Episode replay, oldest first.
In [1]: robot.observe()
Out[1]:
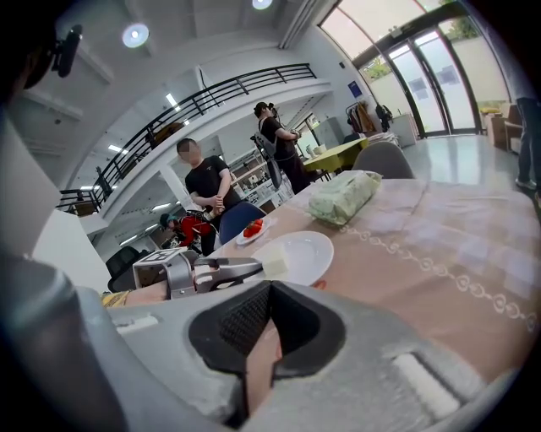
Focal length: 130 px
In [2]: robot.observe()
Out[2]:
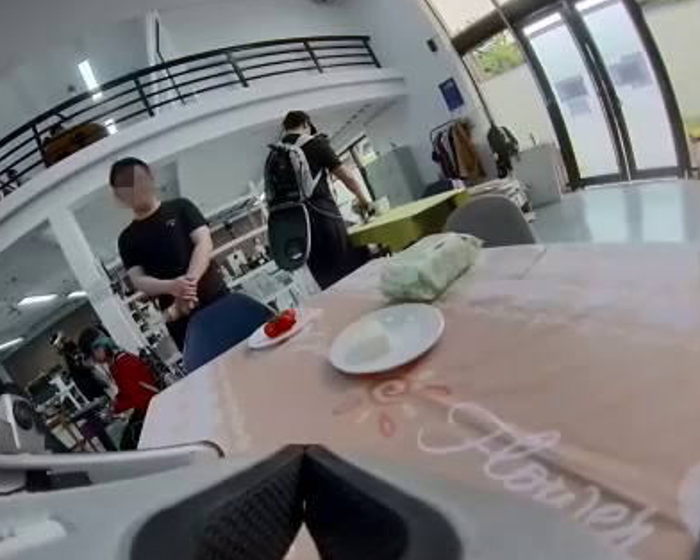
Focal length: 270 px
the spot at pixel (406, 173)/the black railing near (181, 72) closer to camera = the black railing near (181, 72)
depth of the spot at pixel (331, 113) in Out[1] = 3.27 m
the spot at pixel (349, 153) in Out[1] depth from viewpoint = 1.27 m
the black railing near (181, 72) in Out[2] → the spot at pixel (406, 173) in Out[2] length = 3.67 m
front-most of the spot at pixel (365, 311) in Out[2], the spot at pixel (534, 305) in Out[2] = the spot at pixel (534, 305) in Out[2]
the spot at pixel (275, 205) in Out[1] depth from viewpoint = 3.34 m
